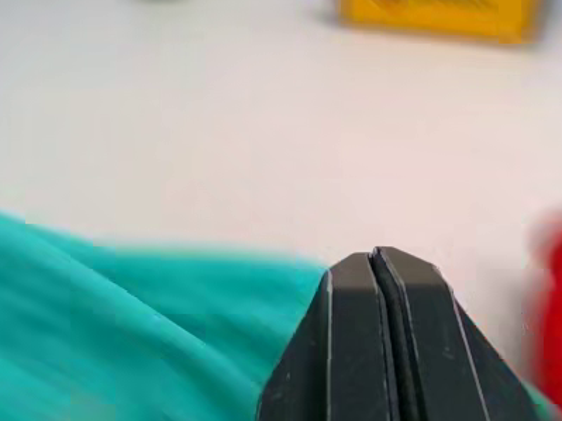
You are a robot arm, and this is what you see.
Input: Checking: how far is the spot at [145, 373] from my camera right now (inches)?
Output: 5.1 inches
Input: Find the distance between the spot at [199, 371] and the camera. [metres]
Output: 0.124 metres
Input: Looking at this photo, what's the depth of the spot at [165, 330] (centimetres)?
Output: 13.2 centimetres
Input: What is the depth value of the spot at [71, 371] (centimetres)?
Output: 13.7 centimetres
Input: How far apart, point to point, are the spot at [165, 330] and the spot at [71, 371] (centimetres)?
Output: 2.6 centimetres
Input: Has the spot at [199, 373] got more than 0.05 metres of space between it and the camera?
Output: Yes
